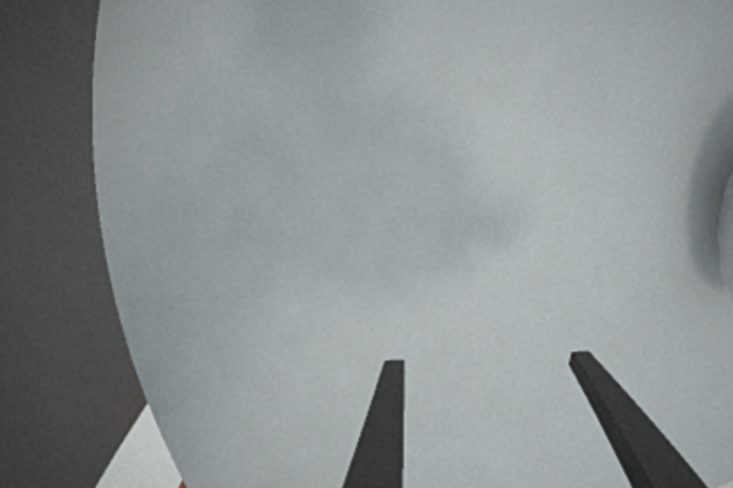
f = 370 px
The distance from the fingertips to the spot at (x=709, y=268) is 17.6 centimetres.
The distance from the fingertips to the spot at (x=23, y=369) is 35.6 centimetres.
